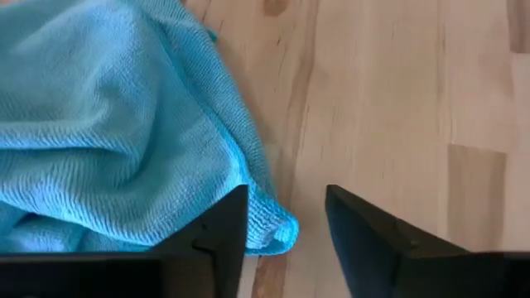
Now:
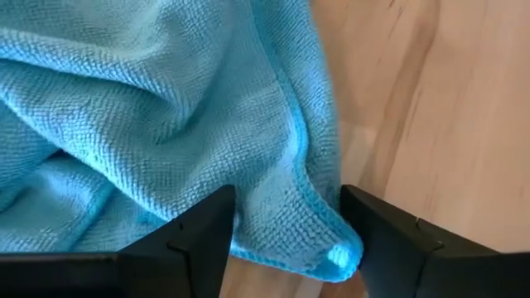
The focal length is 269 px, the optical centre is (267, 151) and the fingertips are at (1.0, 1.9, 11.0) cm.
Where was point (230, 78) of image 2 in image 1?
[167, 120]
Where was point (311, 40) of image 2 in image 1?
[225, 78]
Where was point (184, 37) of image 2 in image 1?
[121, 99]
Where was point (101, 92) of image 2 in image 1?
[61, 157]
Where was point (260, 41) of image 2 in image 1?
[184, 85]
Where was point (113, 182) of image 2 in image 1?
[87, 227]
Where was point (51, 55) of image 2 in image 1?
[11, 138]
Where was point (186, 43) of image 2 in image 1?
[124, 103]
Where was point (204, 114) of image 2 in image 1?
[153, 155]
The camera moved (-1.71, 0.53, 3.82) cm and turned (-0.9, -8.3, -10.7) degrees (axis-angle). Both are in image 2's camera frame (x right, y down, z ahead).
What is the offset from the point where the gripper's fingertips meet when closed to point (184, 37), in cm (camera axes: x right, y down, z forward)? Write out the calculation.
Same point in image 1: (121, 99)
Lens distortion: small
Without the rotation = (121, 99) rotated by (0.9, 8.3, 10.7) degrees = (179, 77)
Disparity in y = 77 - 37 = 40 px
Pixels from centre = 77 - 151 = -74 px
Depth = (focal length × move down - pixels from centre × move ahead) / disparity = (269 × 0.53 - (-74) × 3.82) / 40 = (142.57 - (-282.68)) / 40 = 425.25 / 40 = 10.6 cm
Right of the camera = (x - centre x) × depth / focal length = (184 - 267) × 10.6 / 269 = -3.3 cm
Down from the camera = (y - centre y) × depth / focal length = (37 - 151) × 10.6 / 269 = -4.5 cm
From the fingertips = (right, down, depth) - fingertips = (-3.3, -4.5, 10.6) - (1.0, 1.9, 11.0) = (-4.3, -6.4, -0.4) cm
Between the fingers? no
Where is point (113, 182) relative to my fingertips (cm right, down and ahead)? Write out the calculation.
Same point in image 1: (87, 227)
Lens distortion: small, but the shift is too small to rely on once the turn is undone
Depth ≈ 10.0 cm
Right of the camera = (x - centre x) × depth / focal length = (113 - 267) × 10.0 / 269 = -5.7 cm
Down from the camera = (y - centre y) × depth / focal length = (182 - 151) × 10.0 / 269 = 1.2 cm
From the fingertips = (right, down, depth) - fingertips = (-5.7, 1.2, 10.0) - (1.0, 1.9, 11.0) = (-6.7, -0.7, -1.0) cm
Between the fingers? no
